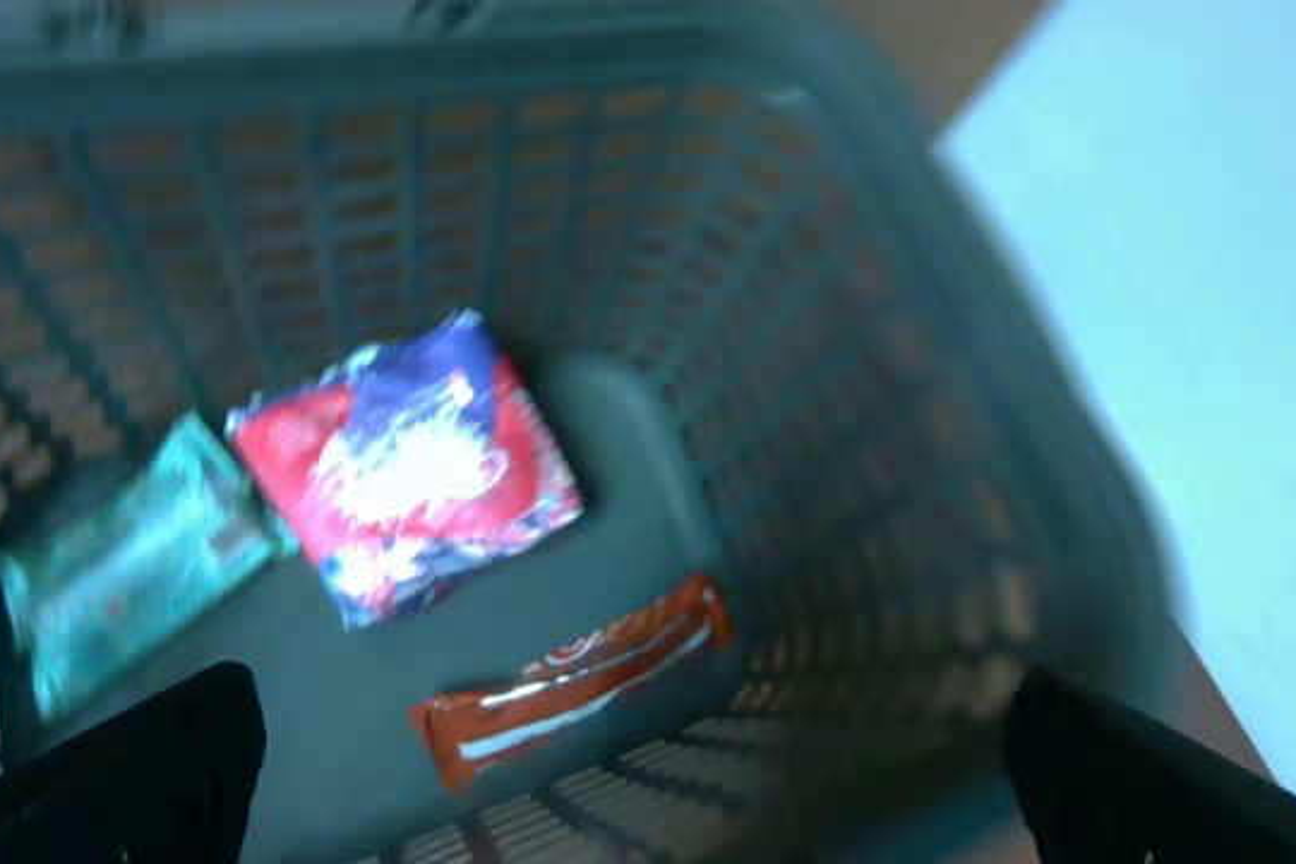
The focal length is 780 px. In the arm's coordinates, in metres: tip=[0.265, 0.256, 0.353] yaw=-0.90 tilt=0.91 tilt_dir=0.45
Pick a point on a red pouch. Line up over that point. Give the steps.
Red pouch: at (486, 728)
Going straight down, the gripper lands at: (442, 766)
Error right in the image ≈ 0.019 m
Error up in the image ≈ 0.018 m
Image right, in the arm's axes = (cos(yaw), sin(yaw)) = (cos(-0.90), sin(-0.90)) = (0.622, -0.783)
Image up, in the arm's axes = (-sin(yaw), cos(yaw)) = (0.783, 0.622)
Move = error right * image right + error up * image up = 0.019 * (0.622, -0.783) + 0.018 * (0.783, 0.622) = (0.026, -0.004) m
Target = tip + move = (0.265, 0.256) + (0.026, -0.004) = (0.291, 0.252) m
Length of the move = sqrt(0.026^2 + (-0.004)^2) = 0.026 m
Lined up already (within 0.02 m)? 0.026 >= 0.02, so no
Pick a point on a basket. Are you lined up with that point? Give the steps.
Basket: at (630, 176)
Going straight down, the gripper lands at: (442, 766)
Error right in the image ≈ 0.043 m
Error up in the image ≈ 0.233 m
Image right, in the arm's axes = (cos(yaw), sin(yaw)) = (cos(-0.90), sin(-0.90)) = (0.622, -0.783)
Image up, in the arm's axes = (-sin(yaw), cos(yaw)) = (0.783, 0.622)
Move = error right * image right + error up * image up = 0.043 * (0.622, -0.783) + 0.233 * (0.783, 0.622) = (0.209, 0.111) m
Target = tip + move = (0.265, 0.256) + (0.209, 0.111) = (0.474, 0.367) m
Length of the move = sqrt(0.209^2 + 0.111^2) = 0.237 m
Lined up (within 0.02 m)? 0.237 >= 0.02, so no
